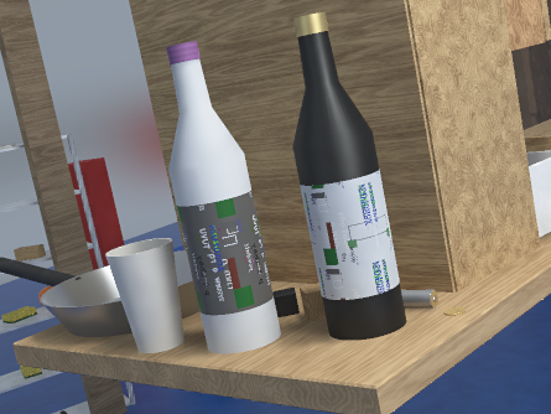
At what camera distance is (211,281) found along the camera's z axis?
2.757ft

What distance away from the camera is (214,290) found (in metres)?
0.841

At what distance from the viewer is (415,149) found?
0.895m

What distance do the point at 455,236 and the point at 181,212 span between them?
28.4cm

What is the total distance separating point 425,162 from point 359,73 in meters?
0.119

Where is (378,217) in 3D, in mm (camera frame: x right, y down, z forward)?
(94, 10, 806)

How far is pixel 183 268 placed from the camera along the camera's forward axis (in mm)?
1177

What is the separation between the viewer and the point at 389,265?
2.678ft

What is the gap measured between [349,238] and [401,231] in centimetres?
15.2

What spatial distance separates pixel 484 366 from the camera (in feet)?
9.101

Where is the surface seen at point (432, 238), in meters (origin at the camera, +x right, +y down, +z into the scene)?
(0.162, 0.033, 0.908)

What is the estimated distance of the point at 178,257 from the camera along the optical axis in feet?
3.890

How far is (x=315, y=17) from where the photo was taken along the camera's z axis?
0.790 meters

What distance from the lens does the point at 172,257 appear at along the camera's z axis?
0.904 m

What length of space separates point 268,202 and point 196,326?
0.192 metres

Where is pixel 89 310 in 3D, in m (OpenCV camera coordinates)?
(-0.210, 0.117, 0.976)
